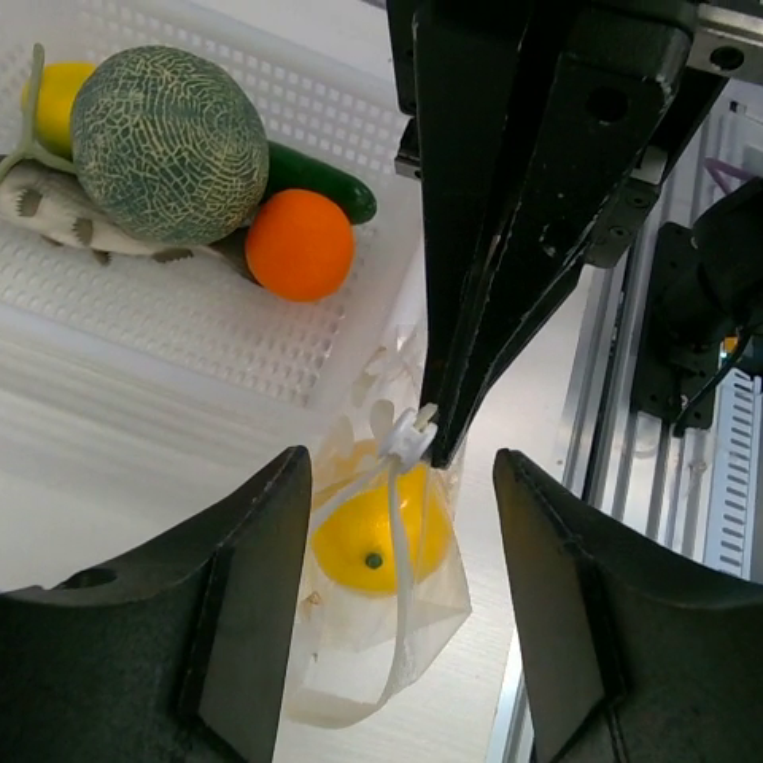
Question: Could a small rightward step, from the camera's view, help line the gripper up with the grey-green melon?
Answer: no

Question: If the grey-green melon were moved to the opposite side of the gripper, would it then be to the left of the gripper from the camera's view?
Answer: no

